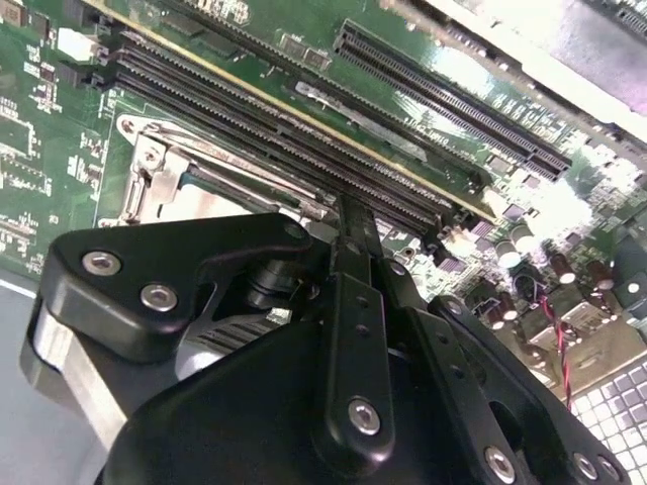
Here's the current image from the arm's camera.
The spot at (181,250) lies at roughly 3.3 inches from the camera.
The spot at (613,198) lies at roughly 6.0 inches from the camera.
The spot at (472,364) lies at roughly 4.1 inches from the camera.
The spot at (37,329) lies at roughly 2.8 inches from the camera.
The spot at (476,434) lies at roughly 2.7 inches from the camera.
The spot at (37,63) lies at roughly 5.8 inches from the camera.
